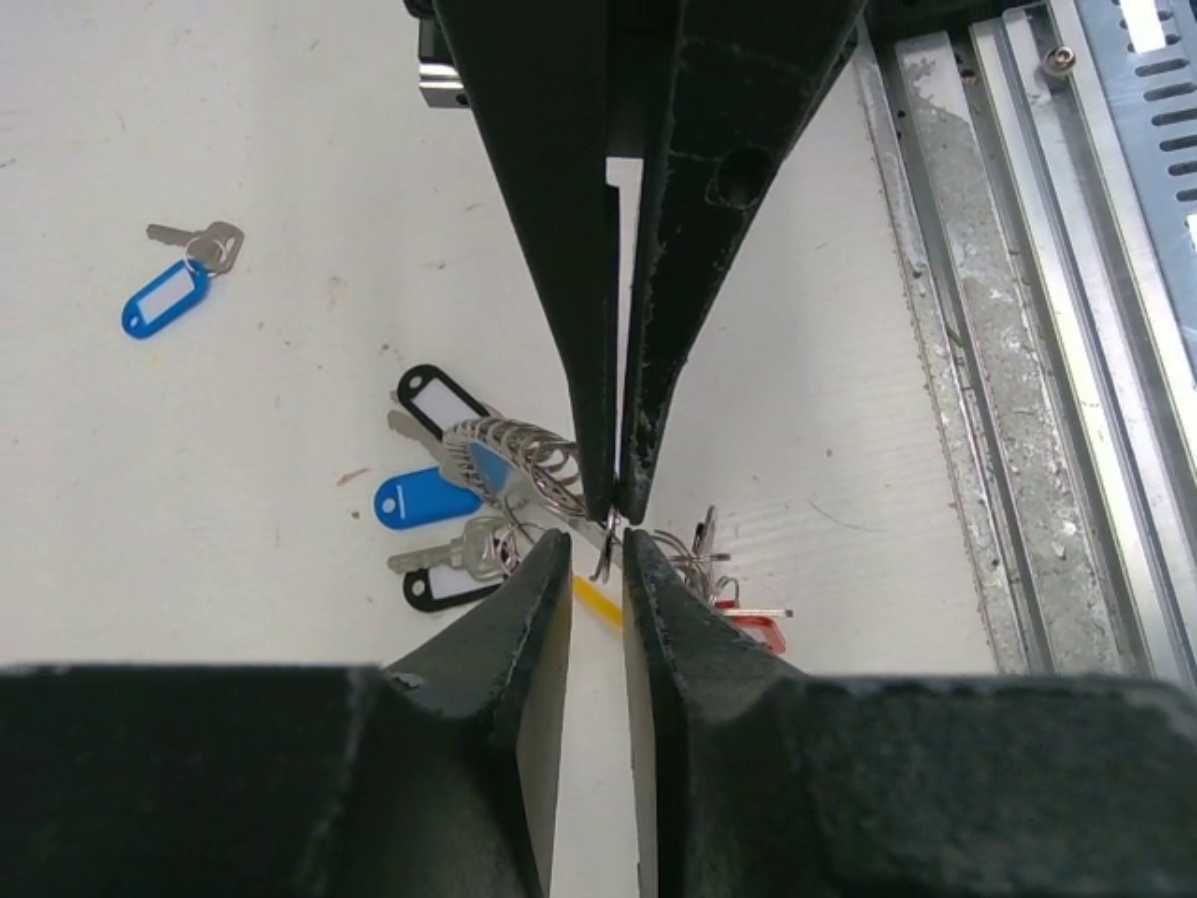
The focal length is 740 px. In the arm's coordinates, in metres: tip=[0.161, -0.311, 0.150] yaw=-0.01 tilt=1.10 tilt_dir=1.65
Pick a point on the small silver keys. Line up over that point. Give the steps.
Small silver keys: pixel (466, 543)
Going straight down, the gripper lands at: (669, 578)
Gap right in the image ≈ -0.079 m
Gap up in the image ≈ 0.013 m
Image right, in the arm's axes = (cos(yaw), sin(yaw)) = (cos(-0.01), sin(-0.01)) = (1.000, -0.010)
Image up, in the arm's axes = (-sin(yaw), cos(yaw)) = (0.010, 1.000)
Move = gap right × image right + gap up × image up = -0.079 × (1.000, -0.010) + 0.013 × (0.010, 1.000) = (-0.079, 0.014) m
Target = tip + move = (0.161, -0.311) + (-0.079, 0.014) = (0.082, -0.297) m
Length of the move = √((-0.079)² + 0.014²) = 0.080 m
Lined up to begin with (within 0.02 m)? 0.080 ≥ 0.02, so no
